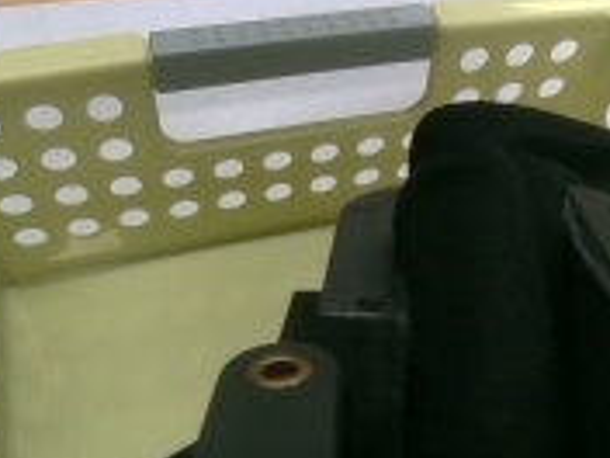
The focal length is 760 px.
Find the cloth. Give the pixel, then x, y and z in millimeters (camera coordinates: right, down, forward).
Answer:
[504,314], at (24, 10, 90)

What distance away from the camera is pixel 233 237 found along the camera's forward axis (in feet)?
0.85

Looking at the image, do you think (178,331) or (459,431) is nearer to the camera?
(459,431)

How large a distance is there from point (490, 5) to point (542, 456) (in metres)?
0.16

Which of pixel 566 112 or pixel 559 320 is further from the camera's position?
pixel 566 112

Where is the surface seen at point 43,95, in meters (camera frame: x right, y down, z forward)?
(-0.064, -0.033, 0.197)

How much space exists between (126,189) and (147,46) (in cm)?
5.0

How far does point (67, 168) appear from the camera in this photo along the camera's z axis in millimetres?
218

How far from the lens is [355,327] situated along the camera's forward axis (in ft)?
0.26

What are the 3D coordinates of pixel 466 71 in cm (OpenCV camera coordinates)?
(4.9, -4.8, 22.3)

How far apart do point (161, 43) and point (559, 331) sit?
0.14m

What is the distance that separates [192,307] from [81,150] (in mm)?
63

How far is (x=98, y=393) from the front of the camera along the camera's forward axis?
0.761ft

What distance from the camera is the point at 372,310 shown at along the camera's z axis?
7.9 cm

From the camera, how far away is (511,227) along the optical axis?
0.10m

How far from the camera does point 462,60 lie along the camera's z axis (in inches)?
8.74

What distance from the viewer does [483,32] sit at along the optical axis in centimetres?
21.3

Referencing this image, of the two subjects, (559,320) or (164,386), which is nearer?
(559,320)
